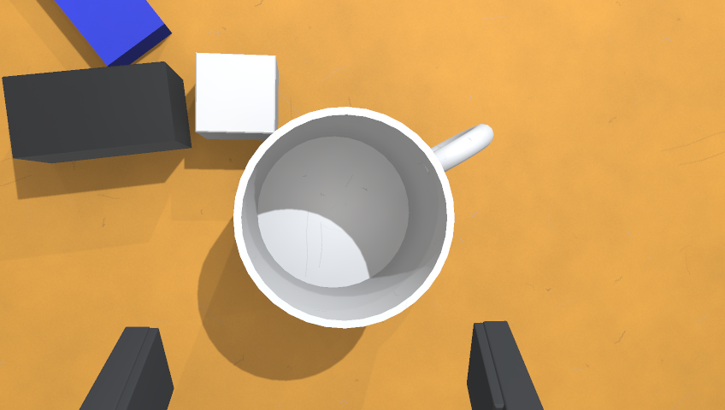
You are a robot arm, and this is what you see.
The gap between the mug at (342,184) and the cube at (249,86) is 0.5 centimeters.
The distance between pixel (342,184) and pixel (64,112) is 13.7 centimeters.
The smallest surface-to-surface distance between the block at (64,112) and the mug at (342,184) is 3.9 centimeters.
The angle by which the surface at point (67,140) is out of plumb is 90°.
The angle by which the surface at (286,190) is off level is 0°.
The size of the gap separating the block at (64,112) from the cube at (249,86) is 0.8 centimeters.
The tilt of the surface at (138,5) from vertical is 90°.
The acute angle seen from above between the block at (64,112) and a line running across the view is 7°.
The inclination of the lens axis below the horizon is 84°.
